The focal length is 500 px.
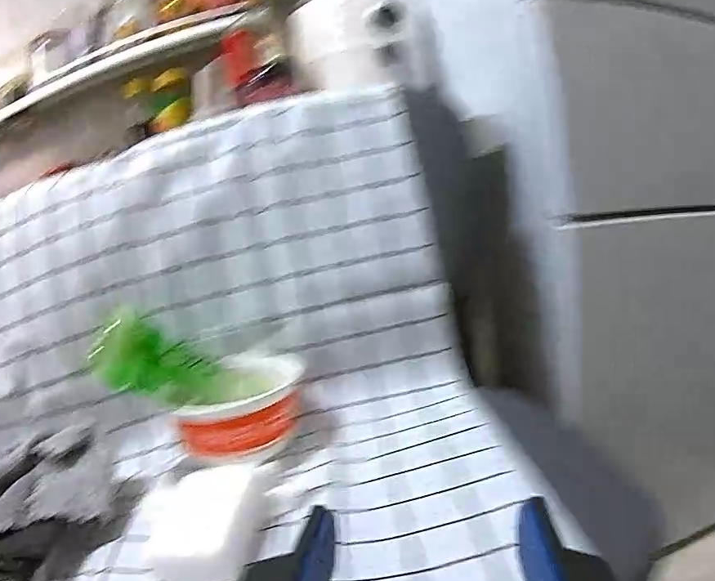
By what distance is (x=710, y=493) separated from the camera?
0.666m

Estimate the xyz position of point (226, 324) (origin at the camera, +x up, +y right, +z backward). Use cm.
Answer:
(-3.2, -14.2, -53.5)

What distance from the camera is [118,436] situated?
53.1 centimetres

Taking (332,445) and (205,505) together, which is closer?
(205,505)

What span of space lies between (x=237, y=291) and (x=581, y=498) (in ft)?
1.288

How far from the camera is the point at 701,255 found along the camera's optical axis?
54.7cm

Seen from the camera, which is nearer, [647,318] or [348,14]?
[647,318]

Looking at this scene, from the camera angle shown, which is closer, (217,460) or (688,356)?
(217,460)

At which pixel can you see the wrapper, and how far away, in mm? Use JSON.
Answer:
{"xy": [51, 507], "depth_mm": 325}

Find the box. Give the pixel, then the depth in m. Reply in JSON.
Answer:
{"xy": [206, 520], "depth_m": 0.306}

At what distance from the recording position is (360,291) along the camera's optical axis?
536 mm

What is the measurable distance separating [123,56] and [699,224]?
97.5 cm

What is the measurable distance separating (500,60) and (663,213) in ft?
0.927

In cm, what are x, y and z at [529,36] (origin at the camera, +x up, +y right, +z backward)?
(29.9, 18.0, -49.9)

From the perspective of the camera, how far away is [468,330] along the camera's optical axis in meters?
0.563

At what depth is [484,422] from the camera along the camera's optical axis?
0.432 meters

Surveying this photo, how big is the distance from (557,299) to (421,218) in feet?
0.650

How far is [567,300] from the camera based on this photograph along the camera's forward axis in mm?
553

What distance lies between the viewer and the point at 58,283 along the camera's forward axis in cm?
50.0

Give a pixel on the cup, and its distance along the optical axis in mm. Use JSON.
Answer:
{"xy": [243, 422], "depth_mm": 420}
